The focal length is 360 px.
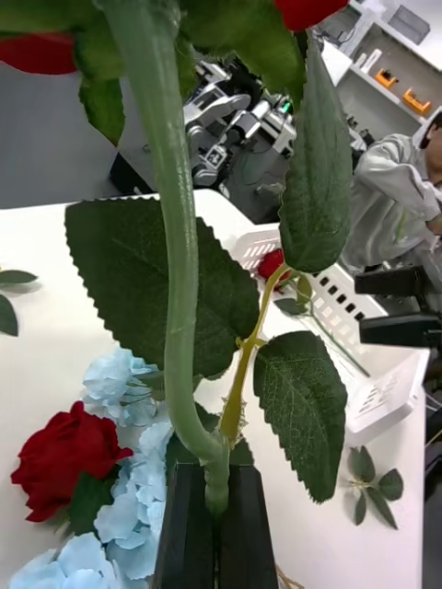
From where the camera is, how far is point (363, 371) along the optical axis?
2.318ft

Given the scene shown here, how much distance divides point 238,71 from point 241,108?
19.0cm

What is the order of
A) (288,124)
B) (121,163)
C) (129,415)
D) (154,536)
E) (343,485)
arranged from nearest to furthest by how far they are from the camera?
(154,536) → (129,415) → (343,485) → (121,163) → (288,124)

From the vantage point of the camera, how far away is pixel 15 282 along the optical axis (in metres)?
0.413

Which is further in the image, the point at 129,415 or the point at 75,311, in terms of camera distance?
the point at 75,311

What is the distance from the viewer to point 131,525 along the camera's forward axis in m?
0.258

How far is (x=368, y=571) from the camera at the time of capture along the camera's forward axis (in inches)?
16.46

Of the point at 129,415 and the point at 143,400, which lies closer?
the point at 129,415

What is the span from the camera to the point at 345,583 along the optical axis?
392 millimetres

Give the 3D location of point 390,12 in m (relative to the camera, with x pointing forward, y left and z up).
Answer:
(4.550, -2.188, 3.604)

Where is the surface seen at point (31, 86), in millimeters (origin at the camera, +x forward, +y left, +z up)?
(2553, 1338, 1496)

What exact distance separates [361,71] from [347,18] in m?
0.689

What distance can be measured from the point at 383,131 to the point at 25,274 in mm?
5759

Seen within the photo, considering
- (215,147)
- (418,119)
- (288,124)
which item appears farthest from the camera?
(418,119)

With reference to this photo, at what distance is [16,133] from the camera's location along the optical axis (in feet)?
6.700

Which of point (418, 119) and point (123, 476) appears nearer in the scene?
point (123, 476)

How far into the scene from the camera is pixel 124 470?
30.4cm

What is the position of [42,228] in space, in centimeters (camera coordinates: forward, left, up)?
(51.0, 25.0, 9.4)

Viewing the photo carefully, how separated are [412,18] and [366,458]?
229.40 inches

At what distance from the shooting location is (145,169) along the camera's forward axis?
2.176 meters

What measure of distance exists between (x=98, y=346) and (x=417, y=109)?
5.624m

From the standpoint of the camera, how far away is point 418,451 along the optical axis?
649 millimetres

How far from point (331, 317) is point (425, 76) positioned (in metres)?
5.401
